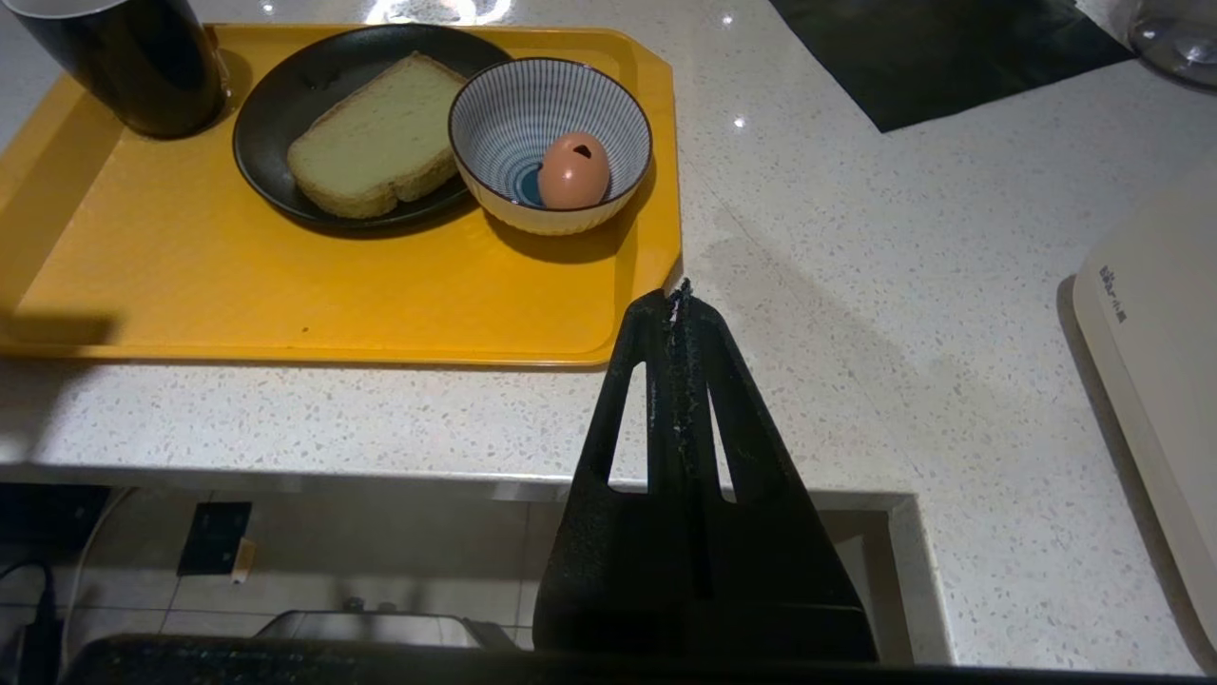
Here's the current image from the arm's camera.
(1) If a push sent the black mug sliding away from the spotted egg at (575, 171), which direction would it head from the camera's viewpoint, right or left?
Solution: left
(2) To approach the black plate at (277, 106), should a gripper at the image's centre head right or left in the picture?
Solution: left
